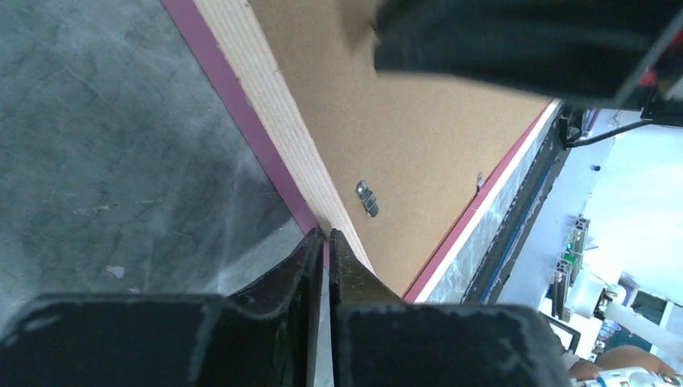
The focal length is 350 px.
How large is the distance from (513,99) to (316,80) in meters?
0.200

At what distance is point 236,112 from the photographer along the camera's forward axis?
119 mm

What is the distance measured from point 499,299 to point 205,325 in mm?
517

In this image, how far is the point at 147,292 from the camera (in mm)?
121

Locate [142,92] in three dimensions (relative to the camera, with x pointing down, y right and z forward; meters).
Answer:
(-0.031, -0.059, 0.102)

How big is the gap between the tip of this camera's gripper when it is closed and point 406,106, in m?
0.078

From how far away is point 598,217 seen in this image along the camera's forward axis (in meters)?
1.711

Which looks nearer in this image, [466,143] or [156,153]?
[156,153]

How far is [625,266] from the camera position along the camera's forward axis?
202.4 centimetres

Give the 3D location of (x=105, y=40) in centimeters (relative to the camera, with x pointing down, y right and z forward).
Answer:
(-4.2, -6.3, 9.3)

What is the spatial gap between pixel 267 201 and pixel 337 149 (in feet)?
0.122

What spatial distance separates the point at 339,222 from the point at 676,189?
1.735 metres

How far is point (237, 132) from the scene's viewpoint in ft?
0.420

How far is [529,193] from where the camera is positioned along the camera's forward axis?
436 mm

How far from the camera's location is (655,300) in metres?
2.160

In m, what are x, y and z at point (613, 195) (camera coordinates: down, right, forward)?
(-0.001, 1.195, 1.506)

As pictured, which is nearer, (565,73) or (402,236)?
(565,73)

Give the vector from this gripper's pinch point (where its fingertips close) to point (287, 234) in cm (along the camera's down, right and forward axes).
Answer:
(0.0, -1.9, 1.1)

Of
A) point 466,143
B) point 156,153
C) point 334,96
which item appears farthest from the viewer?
point 466,143

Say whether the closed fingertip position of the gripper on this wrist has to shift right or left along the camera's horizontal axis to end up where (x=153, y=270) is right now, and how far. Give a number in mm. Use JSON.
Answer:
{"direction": "left", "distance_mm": 59}

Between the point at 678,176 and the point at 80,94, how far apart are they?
5.656 feet

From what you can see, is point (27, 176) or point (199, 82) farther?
point (199, 82)

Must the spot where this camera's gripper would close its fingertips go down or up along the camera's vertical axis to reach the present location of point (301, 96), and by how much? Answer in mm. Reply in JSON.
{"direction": "up", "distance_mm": 55}

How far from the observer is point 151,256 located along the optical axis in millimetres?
118

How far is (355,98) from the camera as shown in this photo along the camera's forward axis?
0.490 feet

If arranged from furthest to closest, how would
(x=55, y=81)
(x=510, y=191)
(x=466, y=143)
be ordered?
1. (x=510, y=191)
2. (x=466, y=143)
3. (x=55, y=81)
